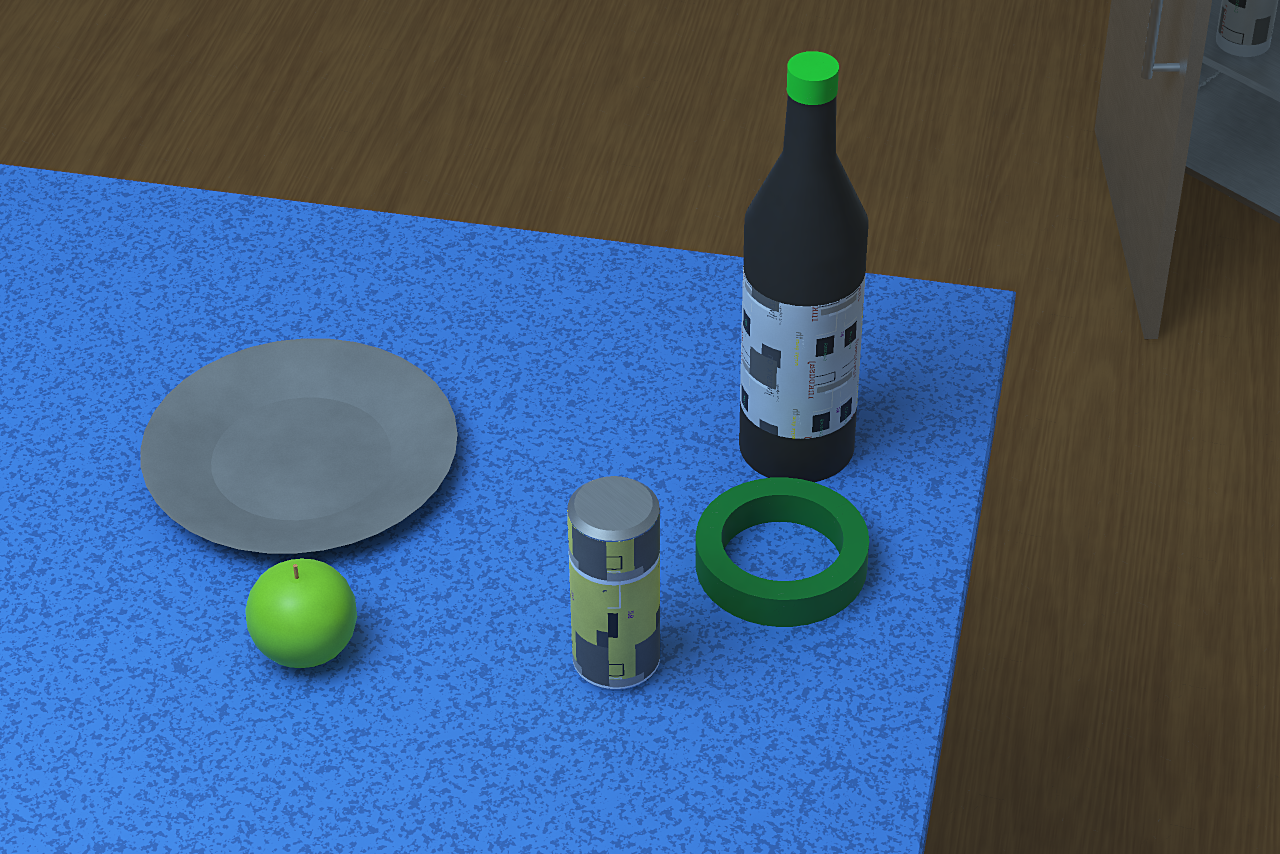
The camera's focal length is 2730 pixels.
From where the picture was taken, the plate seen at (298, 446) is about 1.79 m away.
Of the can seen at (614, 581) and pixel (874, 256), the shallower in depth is the can seen at (614, 581).
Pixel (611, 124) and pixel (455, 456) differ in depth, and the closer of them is pixel (455, 456).
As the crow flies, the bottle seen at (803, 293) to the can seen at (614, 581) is 0.22 m.
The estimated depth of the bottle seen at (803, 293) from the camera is 1.66 m.
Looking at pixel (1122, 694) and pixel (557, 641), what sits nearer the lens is pixel (557, 641).
